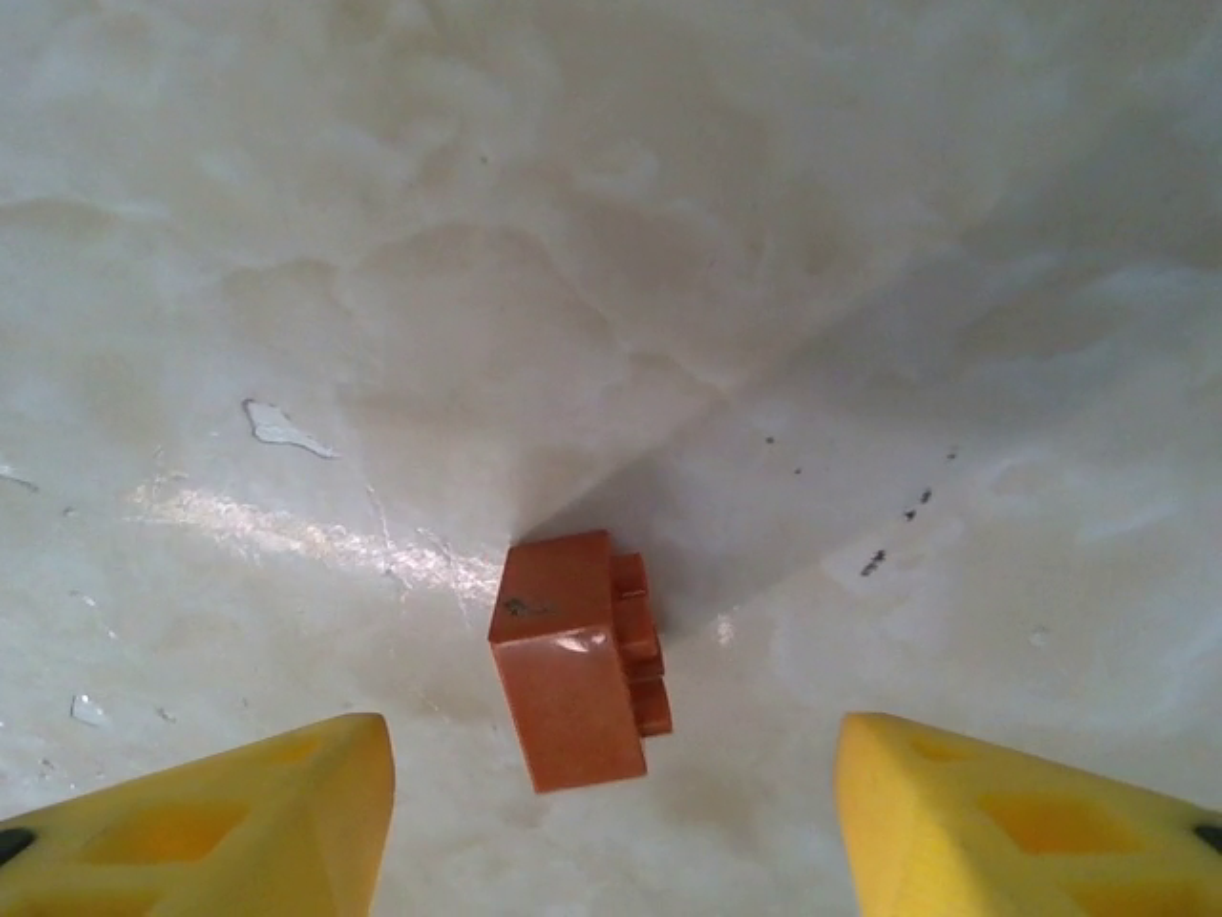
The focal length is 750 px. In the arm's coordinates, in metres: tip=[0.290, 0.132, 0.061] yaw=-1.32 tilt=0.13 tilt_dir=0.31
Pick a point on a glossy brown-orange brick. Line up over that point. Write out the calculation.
Glossy brown-orange brick: at (569, 660)
Going straight down, the gripper lands at: (616, 655)
Error right in the image ≈ -0.008 m
Error up in the image ≈ -0.001 m
Image right, in the arm's axes = (cos(yaw), sin(yaw)) = (cos(-1.32), sin(-1.32)) = (0.248, -0.969)
Image up, in the arm's axes = (-sin(yaw), cos(yaw)) = (0.969, 0.248)
Move = error right · image right + error up · image up = -0.008 · (0.248, -0.969) + (-0.001) · (0.969, 0.248) = (-0.003, 0.008) m
Target = tip + move = (0.290, 0.132) + (-0.003, 0.008) = (0.287, 0.140) m
Length of the move = √((-0.003)² + 0.008²) = 0.009 m
Lined up to begin with (within 0.02 m)? 0.009 < 0.02, so yes
